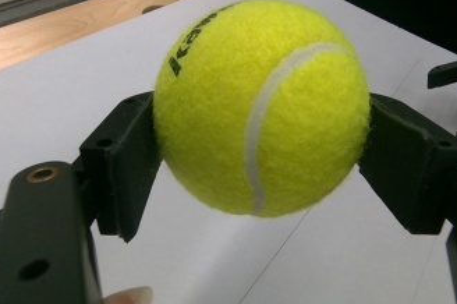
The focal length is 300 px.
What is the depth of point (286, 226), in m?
0.23
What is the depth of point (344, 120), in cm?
8.4
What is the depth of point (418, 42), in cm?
45.2
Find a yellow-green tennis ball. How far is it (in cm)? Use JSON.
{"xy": [261, 95], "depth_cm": 7.7}
